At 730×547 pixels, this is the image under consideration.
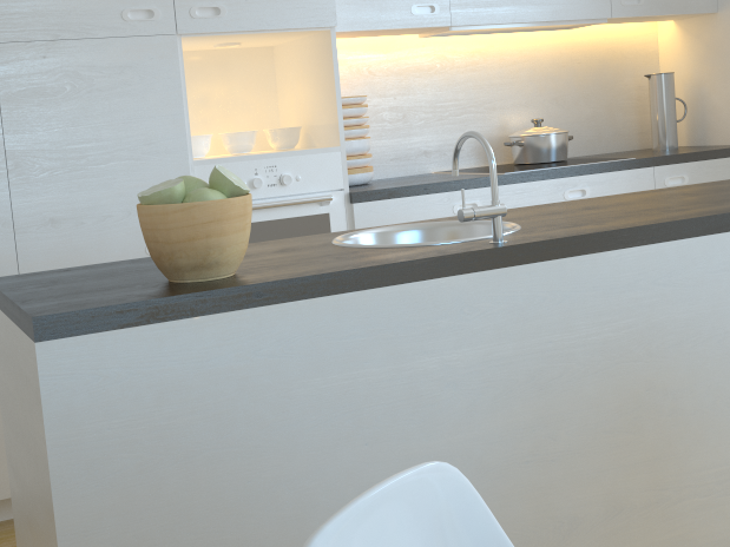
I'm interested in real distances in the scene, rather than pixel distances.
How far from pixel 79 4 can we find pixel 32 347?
1992mm

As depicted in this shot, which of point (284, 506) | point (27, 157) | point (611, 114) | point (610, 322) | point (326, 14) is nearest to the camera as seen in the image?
point (284, 506)

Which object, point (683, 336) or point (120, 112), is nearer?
point (683, 336)

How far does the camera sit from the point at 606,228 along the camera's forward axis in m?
2.09

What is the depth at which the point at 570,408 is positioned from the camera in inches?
80.6

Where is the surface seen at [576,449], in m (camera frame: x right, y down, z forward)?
(0.41, 0.34, 2.06)

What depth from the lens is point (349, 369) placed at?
5.99 ft

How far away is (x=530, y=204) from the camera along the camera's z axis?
13.6 feet

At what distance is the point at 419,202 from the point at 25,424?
7.62 ft

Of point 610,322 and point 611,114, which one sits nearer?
point 610,322

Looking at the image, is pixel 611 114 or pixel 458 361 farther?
pixel 611 114

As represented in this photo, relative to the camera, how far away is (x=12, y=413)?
196cm

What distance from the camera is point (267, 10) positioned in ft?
11.7

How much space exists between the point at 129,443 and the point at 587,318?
91 centimetres

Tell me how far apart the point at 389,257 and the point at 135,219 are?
68.2 inches

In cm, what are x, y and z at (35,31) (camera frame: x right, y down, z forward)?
(-105, -77, 324)

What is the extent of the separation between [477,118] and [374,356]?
301 centimetres

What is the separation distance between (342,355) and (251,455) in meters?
0.23

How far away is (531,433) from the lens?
6.60 ft

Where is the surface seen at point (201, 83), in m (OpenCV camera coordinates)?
(-0.65, -0.76, 4.09)

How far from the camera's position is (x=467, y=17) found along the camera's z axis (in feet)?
13.7

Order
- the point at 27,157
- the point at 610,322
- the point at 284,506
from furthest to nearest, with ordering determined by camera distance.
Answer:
the point at 27,157 > the point at 610,322 > the point at 284,506

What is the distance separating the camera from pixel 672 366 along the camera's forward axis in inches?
84.7
